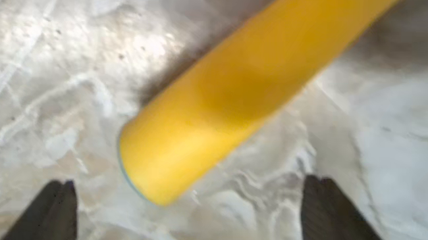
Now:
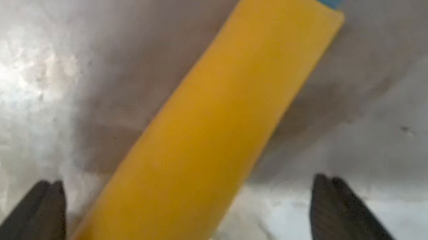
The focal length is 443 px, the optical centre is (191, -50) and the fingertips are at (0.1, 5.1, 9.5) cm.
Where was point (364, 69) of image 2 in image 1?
out of view
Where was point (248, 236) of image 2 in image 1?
[340, 147]
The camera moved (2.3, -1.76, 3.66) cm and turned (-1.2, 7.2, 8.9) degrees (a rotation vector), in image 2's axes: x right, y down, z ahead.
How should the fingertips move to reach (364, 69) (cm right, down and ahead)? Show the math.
Same point in image 1: out of view, so can't triangulate
Depth ≈ 9.9 cm
Right of the camera ≈ 3.9 cm
Down from the camera ≈ 2.5 cm
Offset = (right, down, depth) − fingertips = (3.9, 2.5, 9.9) − (0.1, 5.1, 9.5) = (3.8, -2.6, 0.4) cm
Between the fingers? no
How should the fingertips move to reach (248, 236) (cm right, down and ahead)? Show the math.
Same point in image 1: (340, 147)
Lens distortion: small
With the camera's turn undone = (340, 147) rotated by (1.2, -7.2, -8.9) degrees = (306, 109)
Shift in y = 109 − 236 = -127 px
Pixels from centre = 109 − (-50) = 159 px
Depth = (focal length × move down − pixels from centre × move ahead) ÷ shift = (443 × (-1.76) − 159 × 3.66) ÷ (-127) = (-779.68 − 581.94) ÷ (-127) = -1361.62 ÷ (-127) = 10.7 cm
Right of the camera ≈ 1.4 cm
Down from the camera ≈ 6.5 cm
Offset = (right, down, depth) − fingertips = (1.4, 6.5, 10.7) − (0.1, 5.1, 9.5) = (1.3, 1.4, 1.2) cm
Between the fingers? maybe
